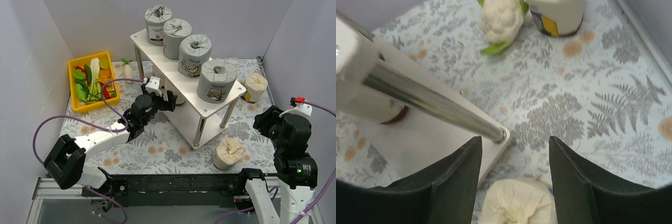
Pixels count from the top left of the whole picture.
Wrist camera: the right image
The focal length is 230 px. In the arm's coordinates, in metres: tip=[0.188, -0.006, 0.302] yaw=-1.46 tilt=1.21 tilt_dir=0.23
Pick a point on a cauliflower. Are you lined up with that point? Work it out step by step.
Cauliflower: at (500, 20)
Going straight down, the gripper lands at: (565, 171)
Gap right in the image ≈ -0.103 m
Gap up in the image ≈ 0.294 m
Image right, in the arm's axes = (cos(yaw), sin(yaw)) = (cos(-1.46), sin(-1.46)) = (0.111, -0.994)
Image up, in the arm's axes = (-sin(yaw), cos(yaw)) = (0.994, 0.111)
Move = gap right × image right + gap up × image up = -0.103 × (0.111, -0.994) + 0.294 × (0.994, 0.111) = (0.281, 0.135) m
Goal = tip + move = (0.188, -0.006) + (0.281, 0.135) = (0.469, 0.129) m
Length of the move = √(0.281² + 0.135²) = 0.312 m
Lined up (within 0.02 m)? 0.312 ≥ 0.02, so no
